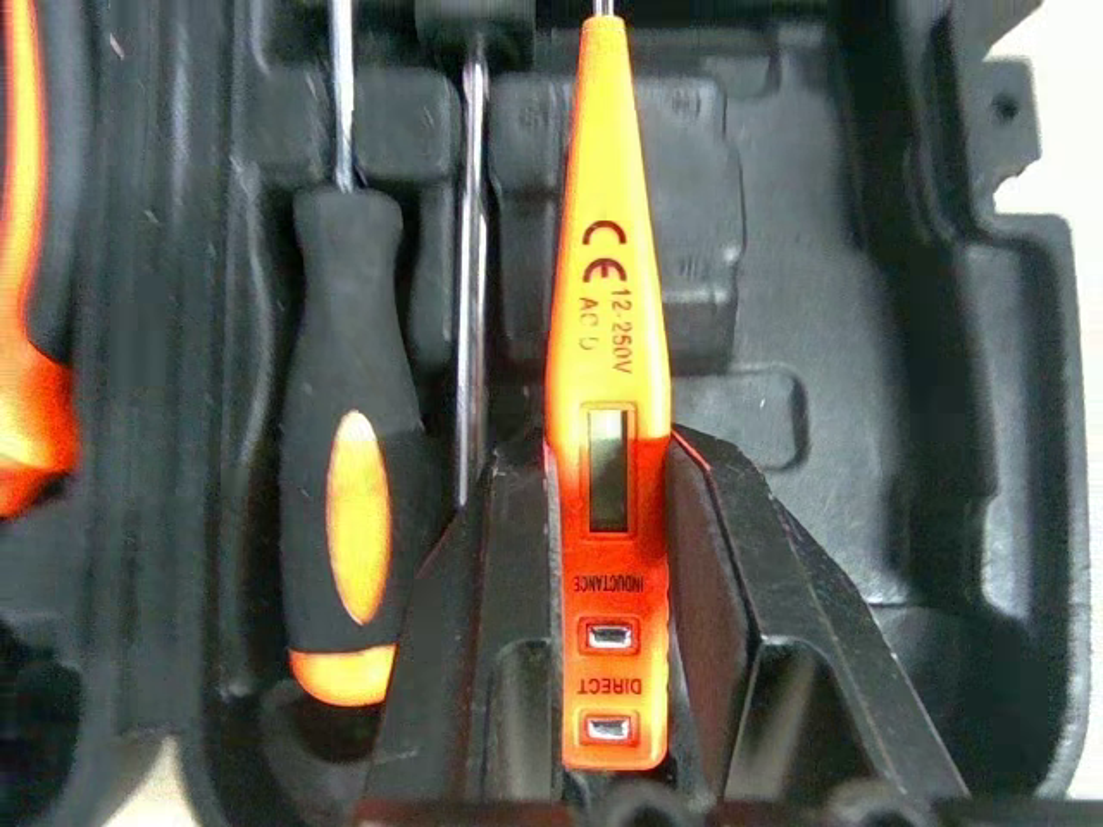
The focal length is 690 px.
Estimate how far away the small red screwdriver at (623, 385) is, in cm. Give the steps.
Real size: about 1.6 cm
Edge pixels: (545, 385), (671, 385)
Size in the image = 671 - 545 = 126 px
Distance from the camera = focal length * real size / size in the image = 690 * 1.6 / 126 = 8.8 cm
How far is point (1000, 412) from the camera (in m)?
0.11
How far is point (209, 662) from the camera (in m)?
0.10
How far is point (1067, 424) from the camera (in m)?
0.10
